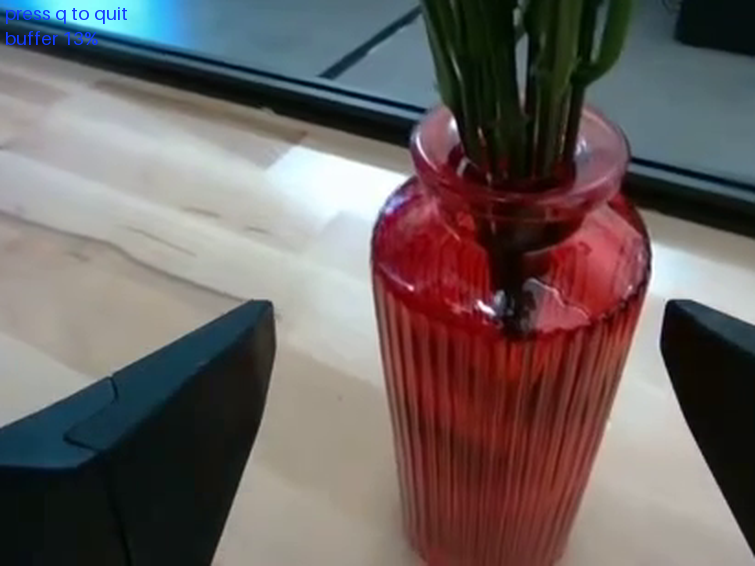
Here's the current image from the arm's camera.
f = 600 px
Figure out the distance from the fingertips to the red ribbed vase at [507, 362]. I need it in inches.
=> 0.5 inches
